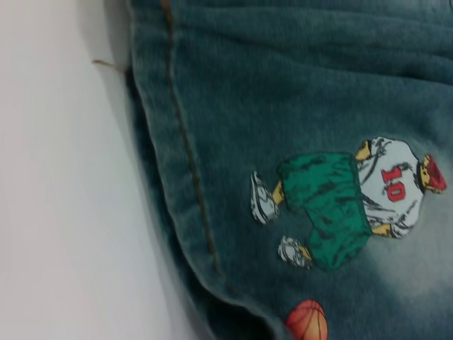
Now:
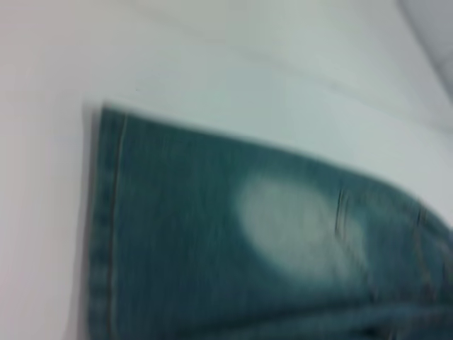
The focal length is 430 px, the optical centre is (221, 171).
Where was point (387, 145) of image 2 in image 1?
out of view
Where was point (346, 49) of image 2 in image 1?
out of view
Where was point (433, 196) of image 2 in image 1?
out of view
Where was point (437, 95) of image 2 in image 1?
out of view
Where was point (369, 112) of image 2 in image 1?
out of view
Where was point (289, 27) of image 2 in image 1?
out of view
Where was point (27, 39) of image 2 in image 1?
out of view
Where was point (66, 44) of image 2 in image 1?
out of view
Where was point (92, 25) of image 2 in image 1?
out of view
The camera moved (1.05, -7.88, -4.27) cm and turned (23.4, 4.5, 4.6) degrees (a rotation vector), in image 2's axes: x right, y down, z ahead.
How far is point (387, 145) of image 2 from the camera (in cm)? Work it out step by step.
Same point in image 1: out of view, so can't triangulate
Depth by eye: about 59.0 cm
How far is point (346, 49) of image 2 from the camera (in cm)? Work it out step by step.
Same point in image 1: out of view, so can't triangulate
Depth by eye: about 67.4 cm
